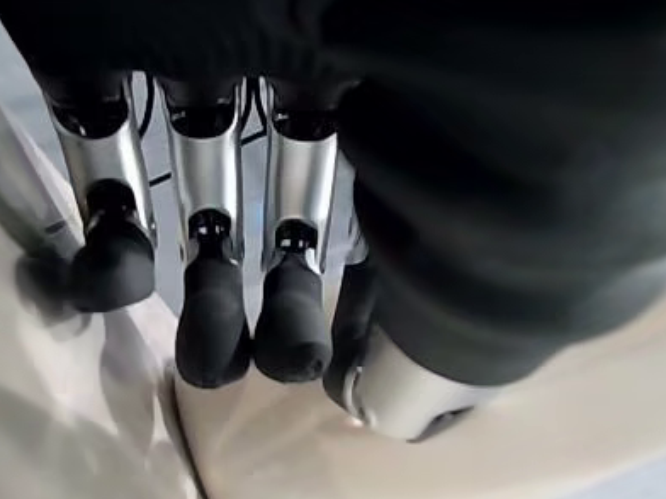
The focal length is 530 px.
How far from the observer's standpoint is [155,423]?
0.442 feet

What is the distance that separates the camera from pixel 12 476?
6.6 cm

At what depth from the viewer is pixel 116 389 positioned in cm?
11.9

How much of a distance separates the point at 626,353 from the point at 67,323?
0.446ft

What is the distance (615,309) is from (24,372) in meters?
0.087

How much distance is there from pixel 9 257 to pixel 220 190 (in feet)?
0.192

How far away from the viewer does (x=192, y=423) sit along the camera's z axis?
14.7 cm

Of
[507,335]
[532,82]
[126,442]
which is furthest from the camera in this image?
[126,442]

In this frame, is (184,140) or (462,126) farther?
(184,140)

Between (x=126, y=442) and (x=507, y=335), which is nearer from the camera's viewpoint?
(x=507, y=335)

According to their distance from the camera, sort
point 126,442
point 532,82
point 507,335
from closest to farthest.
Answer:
point 532,82 < point 507,335 < point 126,442

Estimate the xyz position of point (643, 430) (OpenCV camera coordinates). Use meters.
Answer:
(0.079, 0.047, 0.142)

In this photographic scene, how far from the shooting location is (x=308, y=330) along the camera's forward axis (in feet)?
0.386

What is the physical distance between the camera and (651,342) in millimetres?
144

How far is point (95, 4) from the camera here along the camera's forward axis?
7.3 cm

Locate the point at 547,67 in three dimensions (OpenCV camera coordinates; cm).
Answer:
(1.8, -1.5, 4.9)

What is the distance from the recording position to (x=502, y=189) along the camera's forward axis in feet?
0.192

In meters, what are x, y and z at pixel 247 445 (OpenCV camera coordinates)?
(-0.024, 0.054, 0.139)

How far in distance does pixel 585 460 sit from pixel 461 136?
11.7cm

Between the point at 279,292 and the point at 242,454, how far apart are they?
48 millimetres

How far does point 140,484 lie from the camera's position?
4.17 inches

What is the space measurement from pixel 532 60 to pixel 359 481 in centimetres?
11.5

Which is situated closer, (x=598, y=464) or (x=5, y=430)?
(x=5, y=430)
